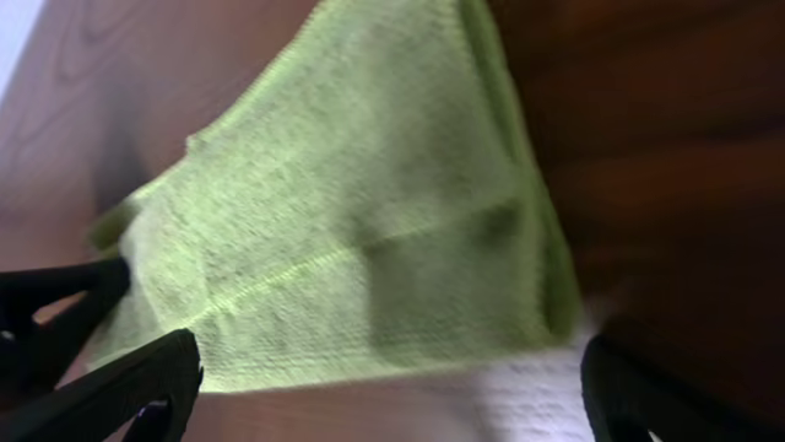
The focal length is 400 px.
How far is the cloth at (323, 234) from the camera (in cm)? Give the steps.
Actual size ~ 12.6 cm
Opposite edges: (301, 30), (339, 380)
Apparent size = sqrt((339 - 301)**2 + (380 - 30)**2) = 352 px
Depth = focal length * actual size / apparent size = 400 * 12.6 / 352 = 14.3 cm
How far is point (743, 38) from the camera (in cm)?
7.8
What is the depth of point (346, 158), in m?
0.133
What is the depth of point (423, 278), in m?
0.117
